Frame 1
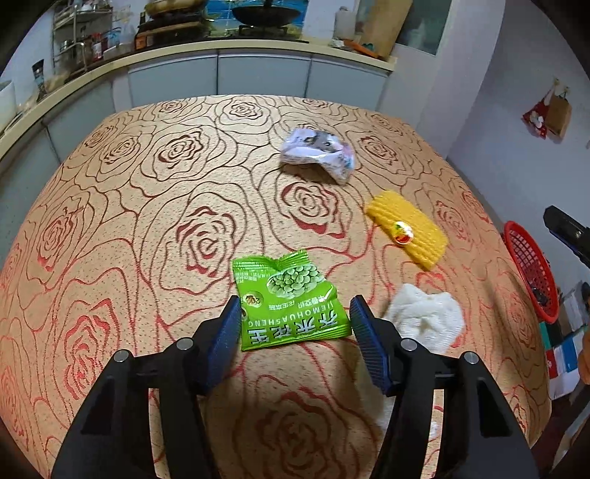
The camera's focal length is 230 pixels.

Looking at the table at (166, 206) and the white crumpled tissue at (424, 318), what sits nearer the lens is the white crumpled tissue.
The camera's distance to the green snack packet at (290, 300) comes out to 5.1 inches.
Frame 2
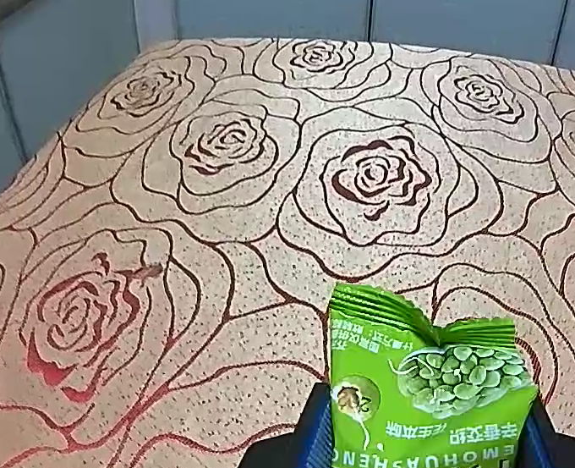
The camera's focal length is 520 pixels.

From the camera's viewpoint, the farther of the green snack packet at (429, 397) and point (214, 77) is point (214, 77).
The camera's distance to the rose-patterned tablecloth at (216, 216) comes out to 10.6 inches.
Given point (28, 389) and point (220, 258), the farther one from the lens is point (220, 258).
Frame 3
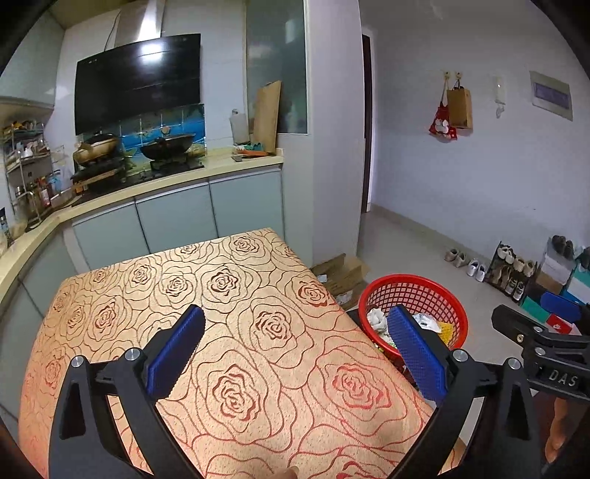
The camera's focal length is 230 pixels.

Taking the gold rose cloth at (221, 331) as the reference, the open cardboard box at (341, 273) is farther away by 33.7 inches.
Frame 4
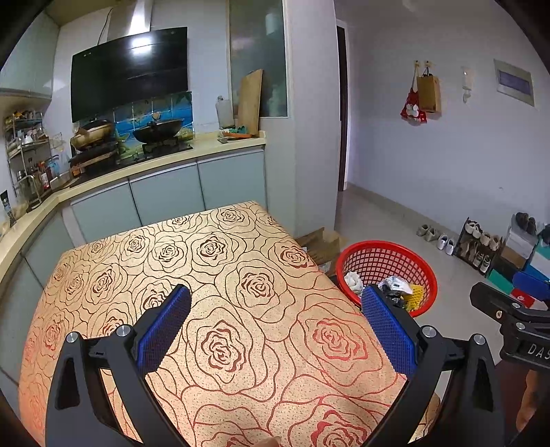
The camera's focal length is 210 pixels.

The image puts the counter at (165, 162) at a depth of 35.2 inches.
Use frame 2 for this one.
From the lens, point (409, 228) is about 10.0 inches away.
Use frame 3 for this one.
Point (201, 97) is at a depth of 43.7 inches.
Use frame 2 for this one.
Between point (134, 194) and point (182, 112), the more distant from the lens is point (182, 112).
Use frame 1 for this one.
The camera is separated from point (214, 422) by 3.4 inches.
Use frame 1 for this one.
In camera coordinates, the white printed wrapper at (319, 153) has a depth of 7.5 inches.
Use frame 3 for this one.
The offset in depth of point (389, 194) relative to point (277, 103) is 49.5 inches.
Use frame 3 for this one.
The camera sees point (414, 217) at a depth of 80.6 inches.
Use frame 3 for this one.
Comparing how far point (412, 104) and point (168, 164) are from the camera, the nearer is point (168, 164).
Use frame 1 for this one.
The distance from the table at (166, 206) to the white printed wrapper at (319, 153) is 5.6 inches.
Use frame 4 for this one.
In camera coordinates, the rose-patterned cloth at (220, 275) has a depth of 14.0 inches.
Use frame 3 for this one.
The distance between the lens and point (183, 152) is 42.5 inches.
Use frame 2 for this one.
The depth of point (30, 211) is 11.3 inches.
